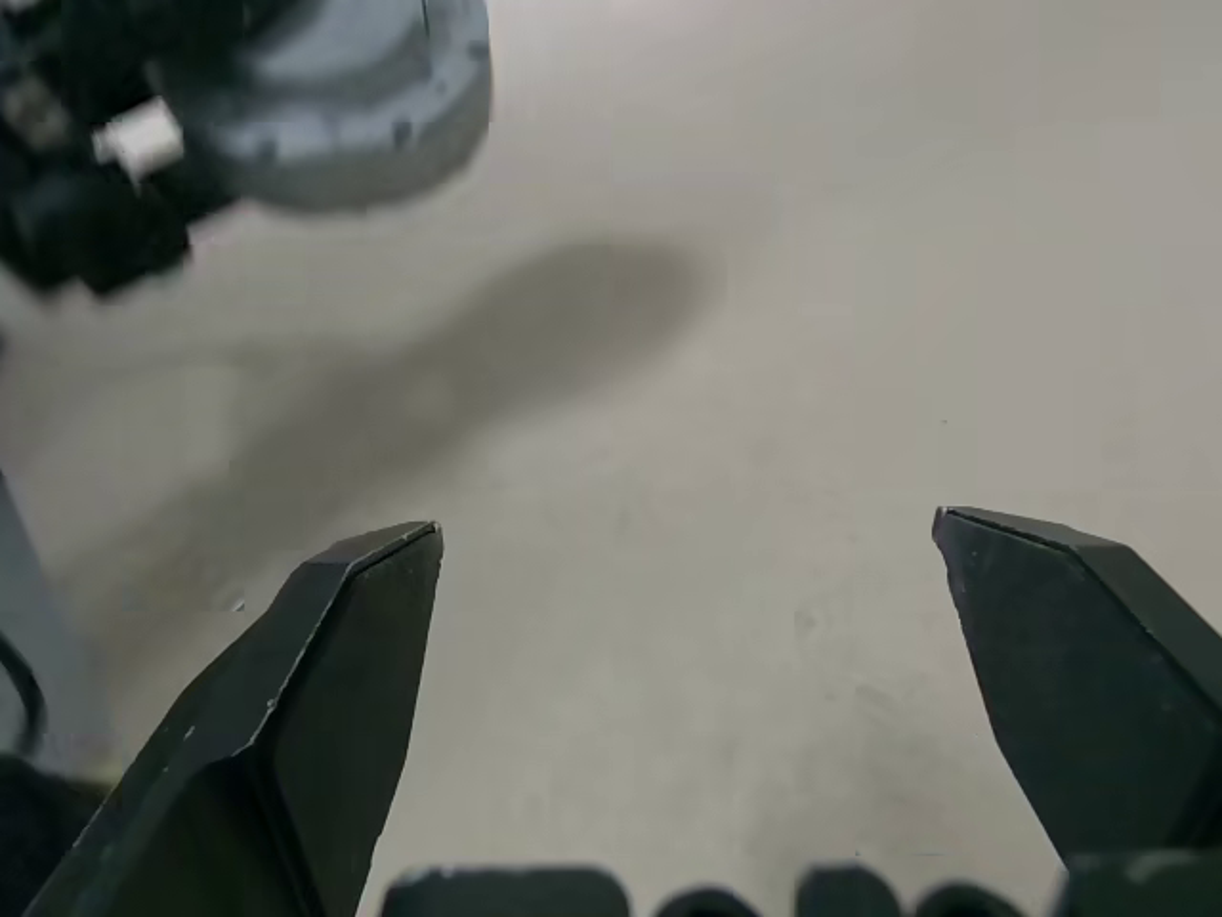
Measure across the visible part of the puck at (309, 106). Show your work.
Actual size ≈ 8.0 cm
Opposite edges: (170, 106), (489, 106)
Apparent size = 489 − 170 = 319 px
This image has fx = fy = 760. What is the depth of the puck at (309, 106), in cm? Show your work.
Distance from the camera = focal length × actual size / apparent size = 760 × 8.0 / 319 = 19.1 cm
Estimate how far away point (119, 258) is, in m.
0.19
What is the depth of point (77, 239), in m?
0.19
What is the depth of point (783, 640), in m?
0.18
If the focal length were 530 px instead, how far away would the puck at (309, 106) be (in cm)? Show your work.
Distance from the camera = focal length × actual size / apparent size = 530 × 8.0 / 319 = 13.3 cm
